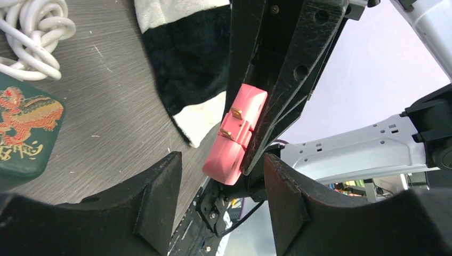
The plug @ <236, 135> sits 1 inch from the gripper's fingertips.
